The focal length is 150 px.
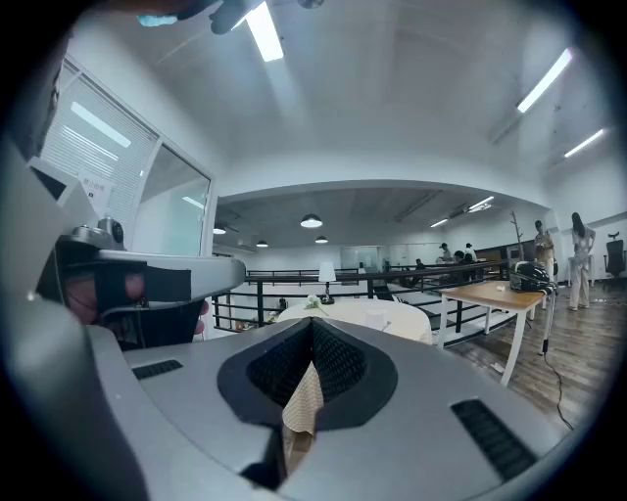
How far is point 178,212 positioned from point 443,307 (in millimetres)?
3104

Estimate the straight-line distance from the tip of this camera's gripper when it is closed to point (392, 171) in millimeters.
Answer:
2080

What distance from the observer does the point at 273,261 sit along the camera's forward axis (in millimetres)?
5957

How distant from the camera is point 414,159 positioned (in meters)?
1.600

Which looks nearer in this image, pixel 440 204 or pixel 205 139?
pixel 205 139

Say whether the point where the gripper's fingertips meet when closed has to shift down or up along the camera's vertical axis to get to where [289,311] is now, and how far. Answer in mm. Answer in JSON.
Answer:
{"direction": "down", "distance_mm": 402}

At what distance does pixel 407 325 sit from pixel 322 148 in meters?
2.143

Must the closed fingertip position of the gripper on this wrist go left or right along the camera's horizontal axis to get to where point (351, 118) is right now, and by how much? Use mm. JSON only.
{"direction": "right", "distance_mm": 603}

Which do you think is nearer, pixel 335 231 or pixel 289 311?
pixel 289 311

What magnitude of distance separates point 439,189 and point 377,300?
6.029 ft

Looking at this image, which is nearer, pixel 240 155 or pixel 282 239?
pixel 240 155

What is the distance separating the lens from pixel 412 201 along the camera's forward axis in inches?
169.21

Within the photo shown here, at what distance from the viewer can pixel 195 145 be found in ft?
4.647

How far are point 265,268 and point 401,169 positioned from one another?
18.443 feet

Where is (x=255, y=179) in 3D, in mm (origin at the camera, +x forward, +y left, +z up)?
(1833, 777, 948)

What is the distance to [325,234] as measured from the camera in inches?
232.80

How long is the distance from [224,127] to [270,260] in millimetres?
4860

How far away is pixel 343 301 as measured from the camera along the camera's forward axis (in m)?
1.279

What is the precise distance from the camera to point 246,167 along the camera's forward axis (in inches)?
74.68

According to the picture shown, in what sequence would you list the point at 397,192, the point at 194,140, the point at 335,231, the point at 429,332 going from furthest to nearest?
the point at 335,231, the point at 397,192, the point at 194,140, the point at 429,332

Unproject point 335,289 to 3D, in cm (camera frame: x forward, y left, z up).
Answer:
(597.2, -95.7, -166.1)

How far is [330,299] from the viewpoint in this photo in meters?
1.237

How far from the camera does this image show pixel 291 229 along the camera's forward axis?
6066 millimetres

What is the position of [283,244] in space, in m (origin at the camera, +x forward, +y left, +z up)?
(5.980, 1.178, 0.206)

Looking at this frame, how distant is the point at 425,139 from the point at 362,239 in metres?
4.287

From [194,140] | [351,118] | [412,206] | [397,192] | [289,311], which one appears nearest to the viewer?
[289,311]

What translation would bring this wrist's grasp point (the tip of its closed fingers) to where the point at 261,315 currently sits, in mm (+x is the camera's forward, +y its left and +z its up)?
(1551, 615, -755)
